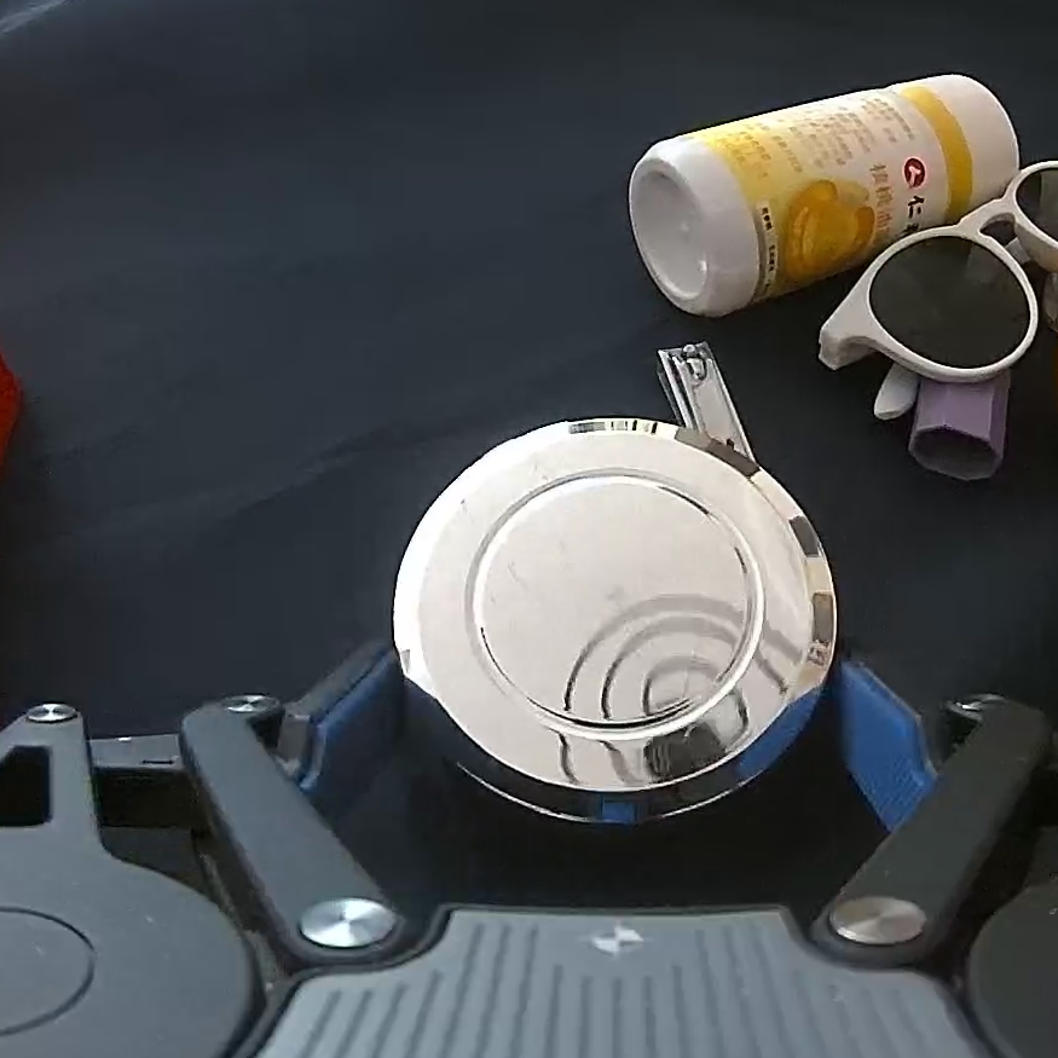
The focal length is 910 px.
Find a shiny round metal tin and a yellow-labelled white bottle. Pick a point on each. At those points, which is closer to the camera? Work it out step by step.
Shiny round metal tin: pixel (616, 602), depth ≈ 14.1 cm
Yellow-labelled white bottle: pixel (825, 185), depth ≈ 20.5 cm
Comparison: 14.1 < 20.5
Closer to the camera: shiny round metal tin
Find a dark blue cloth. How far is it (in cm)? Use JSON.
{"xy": [383, 179], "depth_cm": 25.8}
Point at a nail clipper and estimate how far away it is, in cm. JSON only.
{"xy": [706, 391], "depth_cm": 20.5}
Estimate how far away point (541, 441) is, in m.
0.156
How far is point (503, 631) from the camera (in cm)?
13.8
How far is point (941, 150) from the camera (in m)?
0.219
